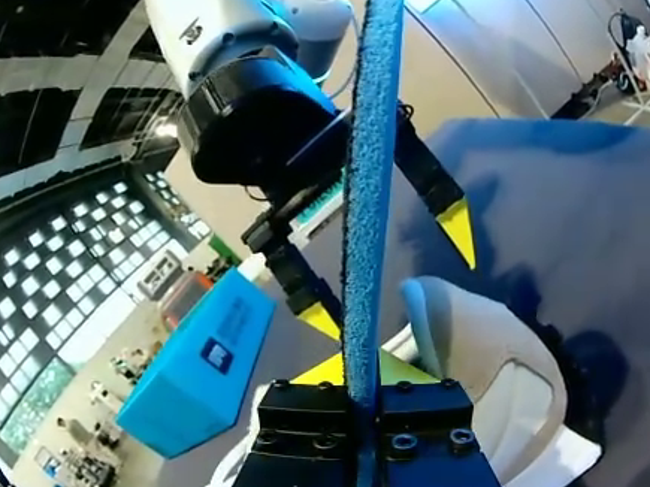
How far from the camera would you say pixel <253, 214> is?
8.2 ft

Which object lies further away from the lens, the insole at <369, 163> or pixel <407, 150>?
pixel <407, 150>

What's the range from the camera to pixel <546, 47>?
4.8 ft

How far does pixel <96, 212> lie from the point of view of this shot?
22.2 ft

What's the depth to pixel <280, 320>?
2.1 ft

